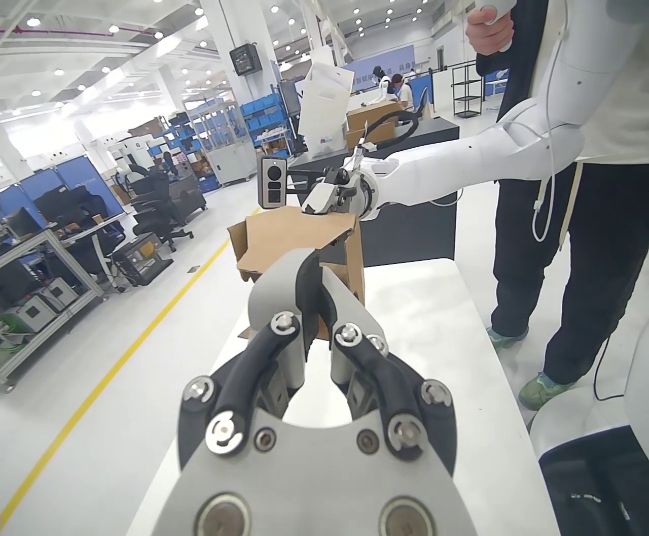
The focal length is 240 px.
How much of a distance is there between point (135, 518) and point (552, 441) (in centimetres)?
91.1

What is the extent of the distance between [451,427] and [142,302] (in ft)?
9.427

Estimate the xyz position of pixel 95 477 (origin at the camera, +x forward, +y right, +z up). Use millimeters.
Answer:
(1052, -1083, -1008)

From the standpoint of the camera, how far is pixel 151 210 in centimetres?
354.1

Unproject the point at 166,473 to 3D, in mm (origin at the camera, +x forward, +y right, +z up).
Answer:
(402, -267, -358)

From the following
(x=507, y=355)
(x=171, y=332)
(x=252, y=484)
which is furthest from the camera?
(x=171, y=332)

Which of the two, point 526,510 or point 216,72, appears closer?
point 526,510

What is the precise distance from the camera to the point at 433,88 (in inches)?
226.24

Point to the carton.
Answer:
(299, 238)

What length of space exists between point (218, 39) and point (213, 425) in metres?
8.447

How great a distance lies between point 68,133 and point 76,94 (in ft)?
3.726

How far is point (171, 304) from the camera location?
7.072 feet

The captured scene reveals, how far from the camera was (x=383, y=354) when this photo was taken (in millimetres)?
83

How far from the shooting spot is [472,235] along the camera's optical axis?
1817 mm

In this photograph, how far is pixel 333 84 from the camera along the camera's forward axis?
3.381 feet

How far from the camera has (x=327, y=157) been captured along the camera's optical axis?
42.93 inches

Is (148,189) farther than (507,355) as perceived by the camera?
Yes

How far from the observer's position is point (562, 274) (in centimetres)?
129.1
